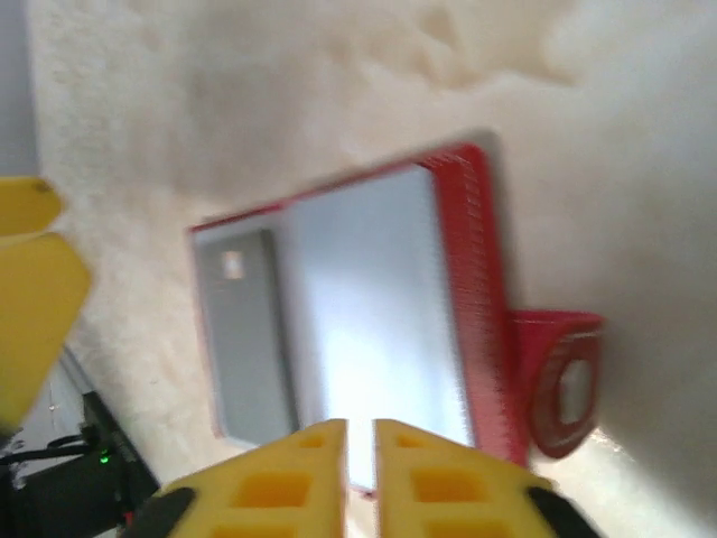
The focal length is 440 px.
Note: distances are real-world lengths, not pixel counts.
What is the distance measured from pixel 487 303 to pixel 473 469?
0.04 metres

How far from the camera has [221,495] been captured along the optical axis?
0.06 metres

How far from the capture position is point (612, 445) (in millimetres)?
94

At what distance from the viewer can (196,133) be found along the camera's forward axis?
0.21 meters

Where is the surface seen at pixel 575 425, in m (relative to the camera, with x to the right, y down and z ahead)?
(0.048, 0.034, 0.097)

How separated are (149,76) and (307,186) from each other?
150 mm

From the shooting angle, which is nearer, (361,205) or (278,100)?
(361,205)

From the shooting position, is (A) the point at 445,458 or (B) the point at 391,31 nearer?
(A) the point at 445,458

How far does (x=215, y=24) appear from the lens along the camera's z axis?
0.18 meters

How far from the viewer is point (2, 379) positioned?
8.2 centimetres

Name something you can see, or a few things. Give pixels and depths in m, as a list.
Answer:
- thin dark rectangular card (241, 325): 0.181 m

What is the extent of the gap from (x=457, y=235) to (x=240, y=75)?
0.12m

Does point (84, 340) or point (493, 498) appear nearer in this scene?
point (493, 498)

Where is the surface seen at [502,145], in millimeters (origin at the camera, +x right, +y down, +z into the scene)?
(34, -30, 103)

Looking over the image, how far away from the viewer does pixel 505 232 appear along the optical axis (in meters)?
0.11

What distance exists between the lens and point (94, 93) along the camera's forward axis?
1.017ft

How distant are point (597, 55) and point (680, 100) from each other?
18mm

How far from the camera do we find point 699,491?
8.4 cm
